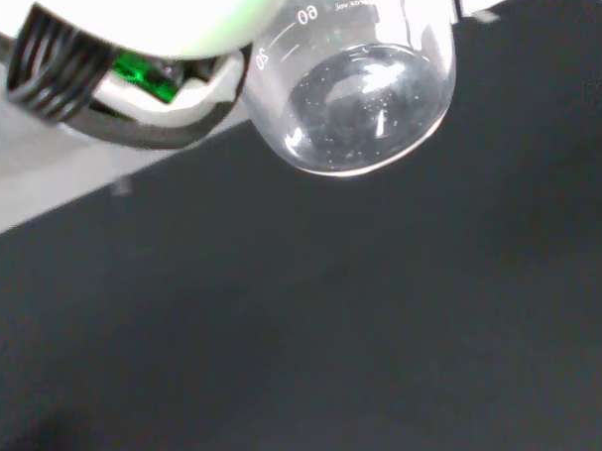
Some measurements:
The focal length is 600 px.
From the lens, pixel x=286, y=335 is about four hundred forty-eight millimetres away.
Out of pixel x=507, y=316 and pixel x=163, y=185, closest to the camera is pixel x=507, y=316.
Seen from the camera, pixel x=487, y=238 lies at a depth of four hundred fifty-nine millimetres.
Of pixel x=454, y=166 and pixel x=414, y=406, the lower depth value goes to pixel x=414, y=406.
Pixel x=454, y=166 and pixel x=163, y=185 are three hundred five millimetres apart.
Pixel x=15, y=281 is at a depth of six hundred millimetres.
